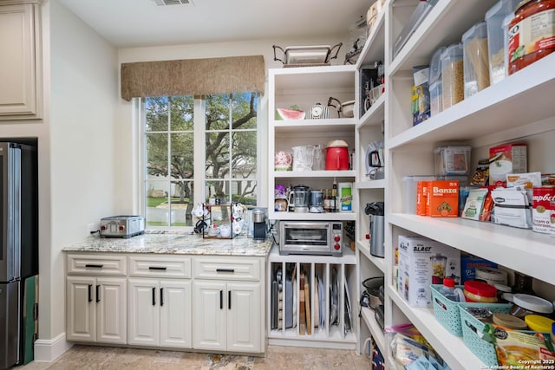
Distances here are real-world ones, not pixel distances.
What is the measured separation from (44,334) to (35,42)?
90.1 inches

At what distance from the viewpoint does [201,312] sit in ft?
5.64

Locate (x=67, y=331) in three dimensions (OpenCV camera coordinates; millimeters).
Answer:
(-1723, 1201, 1807)

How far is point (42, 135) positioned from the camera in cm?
174

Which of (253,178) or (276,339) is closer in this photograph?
(276,339)

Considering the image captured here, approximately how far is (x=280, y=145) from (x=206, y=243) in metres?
1.16

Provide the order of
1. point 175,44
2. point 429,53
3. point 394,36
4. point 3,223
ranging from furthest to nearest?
point 175,44 → point 3,223 → point 394,36 → point 429,53

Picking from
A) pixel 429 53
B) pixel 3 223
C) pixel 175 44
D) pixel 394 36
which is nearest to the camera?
pixel 429 53

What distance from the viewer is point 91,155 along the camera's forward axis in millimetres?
2127

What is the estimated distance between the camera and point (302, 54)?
1861 millimetres

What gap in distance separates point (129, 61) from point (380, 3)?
249 centimetres

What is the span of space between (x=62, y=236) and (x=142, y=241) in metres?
0.59

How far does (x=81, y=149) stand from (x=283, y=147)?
1.86 m

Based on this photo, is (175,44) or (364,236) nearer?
(364,236)

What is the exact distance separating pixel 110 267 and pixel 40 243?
55 centimetres

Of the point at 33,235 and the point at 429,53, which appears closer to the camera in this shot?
the point at 429,53

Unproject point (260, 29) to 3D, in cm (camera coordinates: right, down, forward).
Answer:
(-16, -148, 209)

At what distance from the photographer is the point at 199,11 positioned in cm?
189

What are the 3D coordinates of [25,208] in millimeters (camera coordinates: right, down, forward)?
(-1932, 180, 1691)

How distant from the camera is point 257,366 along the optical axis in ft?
5.40

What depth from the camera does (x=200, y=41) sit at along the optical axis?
2277 millimetres

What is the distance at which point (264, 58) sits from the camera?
7.32 feet

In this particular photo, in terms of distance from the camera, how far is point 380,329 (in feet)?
4.43
